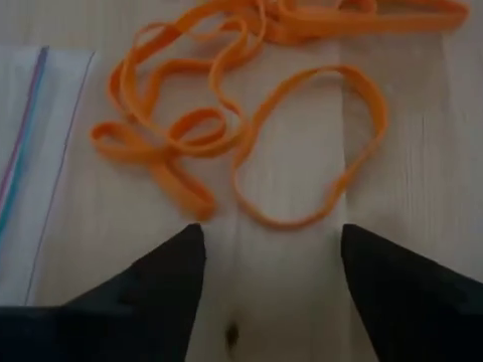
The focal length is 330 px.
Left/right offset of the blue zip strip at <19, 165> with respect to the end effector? 9.0 centimetres to the left
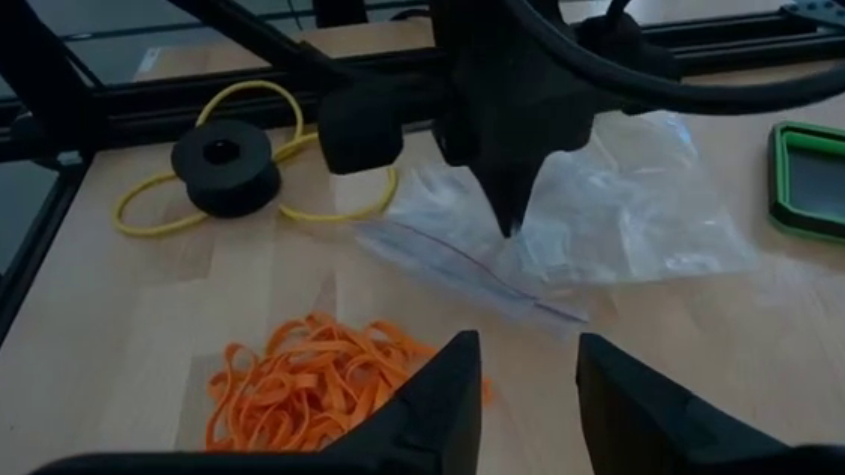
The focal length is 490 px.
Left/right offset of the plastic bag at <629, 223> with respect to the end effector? 9.6 centimetres to the right
